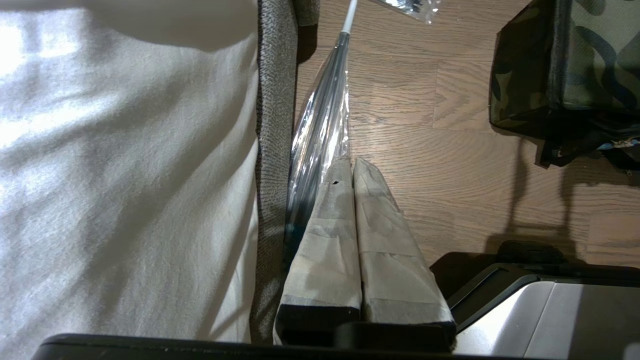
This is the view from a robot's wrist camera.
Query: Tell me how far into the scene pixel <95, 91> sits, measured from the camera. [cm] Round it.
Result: 10 cm
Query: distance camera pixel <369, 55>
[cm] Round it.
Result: 62 cm
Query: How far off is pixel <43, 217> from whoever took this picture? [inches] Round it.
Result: 4 in
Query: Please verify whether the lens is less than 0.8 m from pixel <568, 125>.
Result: Yes
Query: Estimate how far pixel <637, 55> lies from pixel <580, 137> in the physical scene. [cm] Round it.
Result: 13 cm
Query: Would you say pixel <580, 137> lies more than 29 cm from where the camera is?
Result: Yes
